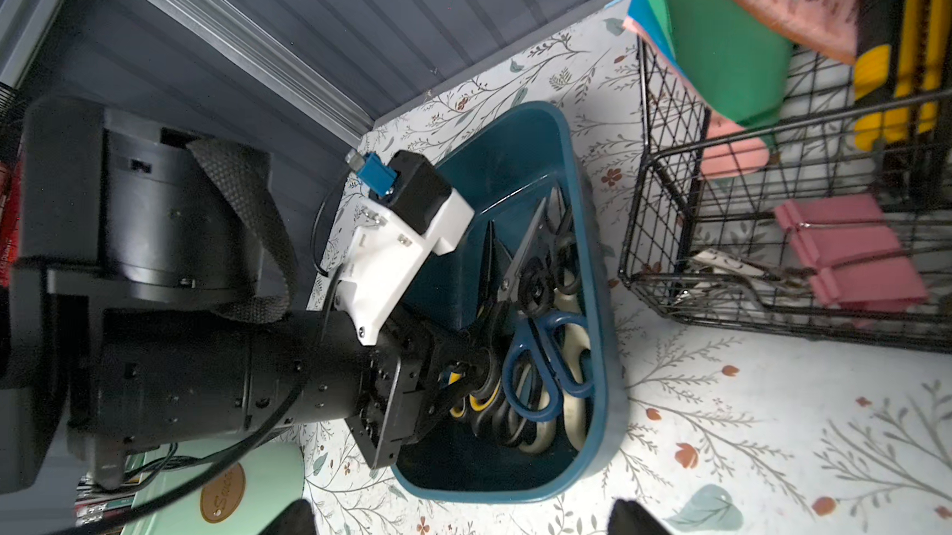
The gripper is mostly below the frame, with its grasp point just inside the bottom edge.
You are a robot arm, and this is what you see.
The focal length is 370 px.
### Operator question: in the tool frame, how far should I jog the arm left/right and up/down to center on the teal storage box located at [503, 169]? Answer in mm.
Move the gripper 27 mm right and 48 mm up.

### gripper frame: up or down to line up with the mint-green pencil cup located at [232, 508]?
It's down.

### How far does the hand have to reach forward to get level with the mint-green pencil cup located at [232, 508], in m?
Approximately 0.189 m.

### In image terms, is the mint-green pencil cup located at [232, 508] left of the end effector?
Yes.

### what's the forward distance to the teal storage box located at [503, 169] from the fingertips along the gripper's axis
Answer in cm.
25.6 cm ahead.

